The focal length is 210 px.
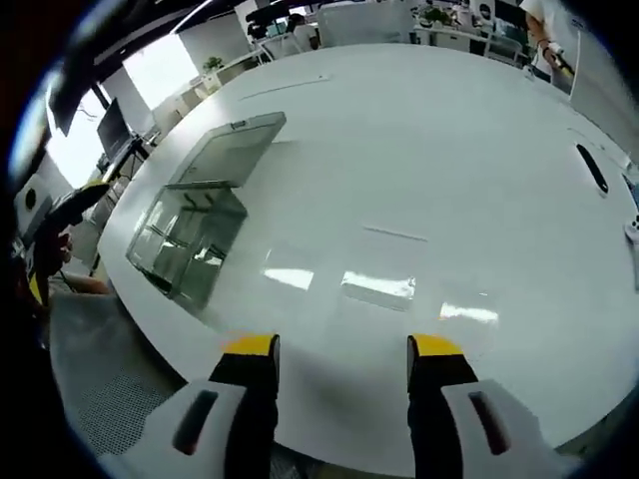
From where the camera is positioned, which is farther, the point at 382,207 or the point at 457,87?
the point at 457,87

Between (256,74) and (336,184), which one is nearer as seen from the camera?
(336,184)

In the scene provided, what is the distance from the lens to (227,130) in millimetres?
252

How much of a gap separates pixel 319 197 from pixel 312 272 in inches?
2.98

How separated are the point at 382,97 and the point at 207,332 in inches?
15.70

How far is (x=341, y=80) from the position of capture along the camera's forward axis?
359 millimetres

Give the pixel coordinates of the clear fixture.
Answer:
(185, 244)

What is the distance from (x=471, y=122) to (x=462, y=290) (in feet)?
0.801

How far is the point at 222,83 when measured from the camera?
258.0 centimetres

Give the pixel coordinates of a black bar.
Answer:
(591, 170)

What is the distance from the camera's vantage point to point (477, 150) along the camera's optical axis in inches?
7.37

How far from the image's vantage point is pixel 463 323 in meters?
0.117

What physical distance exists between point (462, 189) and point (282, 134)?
0.830 ft

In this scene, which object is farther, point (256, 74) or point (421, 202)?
point (256, 74)

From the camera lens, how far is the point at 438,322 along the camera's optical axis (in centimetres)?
12.2

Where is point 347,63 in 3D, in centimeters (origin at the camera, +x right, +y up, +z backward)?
(3.4, 51.9, -44.4)

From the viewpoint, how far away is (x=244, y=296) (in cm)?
16.3

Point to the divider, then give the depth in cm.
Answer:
(379, 274), 14.8 cm

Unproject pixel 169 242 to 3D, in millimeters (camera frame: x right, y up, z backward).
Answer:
(-230, -1, -223)

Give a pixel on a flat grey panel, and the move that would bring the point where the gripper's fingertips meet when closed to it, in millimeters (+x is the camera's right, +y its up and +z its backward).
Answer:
(232, 150), offset (-149, 177, -107)

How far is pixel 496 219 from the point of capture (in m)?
0.145

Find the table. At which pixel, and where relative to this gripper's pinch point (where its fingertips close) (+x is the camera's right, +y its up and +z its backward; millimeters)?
(469, 130), offset (165, 203, -79)
